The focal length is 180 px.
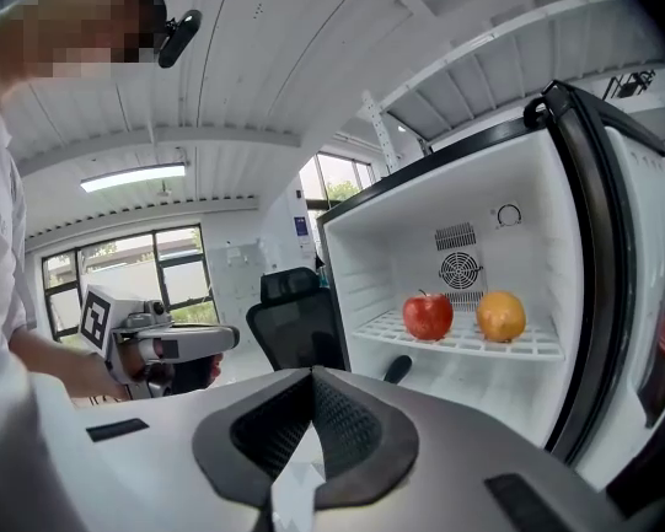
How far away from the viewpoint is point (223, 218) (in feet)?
10.32

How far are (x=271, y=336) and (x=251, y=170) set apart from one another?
2.74 metres

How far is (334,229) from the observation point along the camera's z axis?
389 millimetres

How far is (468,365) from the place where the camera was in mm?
365

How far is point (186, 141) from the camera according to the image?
1380 millimetres

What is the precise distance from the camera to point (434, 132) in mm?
1011

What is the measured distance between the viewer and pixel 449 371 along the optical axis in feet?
1.29

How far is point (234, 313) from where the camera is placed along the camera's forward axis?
2861 millimetres

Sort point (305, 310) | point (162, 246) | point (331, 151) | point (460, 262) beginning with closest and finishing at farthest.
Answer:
1. point (460, 262)
2. point (305, 310)
3. point (162, 246)
4. point (331, 151)

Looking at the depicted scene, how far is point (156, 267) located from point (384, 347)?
3.95m

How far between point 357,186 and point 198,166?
420.1 cm

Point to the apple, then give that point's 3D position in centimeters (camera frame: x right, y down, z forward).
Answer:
[428, 315], at (14.3, 7.1, 25.7)

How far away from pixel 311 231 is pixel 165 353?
406.9 centimetres

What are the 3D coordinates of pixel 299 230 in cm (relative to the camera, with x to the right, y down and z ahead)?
(-70.6, -77.3, 392.3)

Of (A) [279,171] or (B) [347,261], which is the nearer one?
(B) [347,261]

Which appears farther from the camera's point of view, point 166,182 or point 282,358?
point 166,182

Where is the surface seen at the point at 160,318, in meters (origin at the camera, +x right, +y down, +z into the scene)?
(-0.215, 0.065, 0.171)

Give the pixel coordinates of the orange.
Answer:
(500,317)

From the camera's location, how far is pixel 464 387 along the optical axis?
323 mm
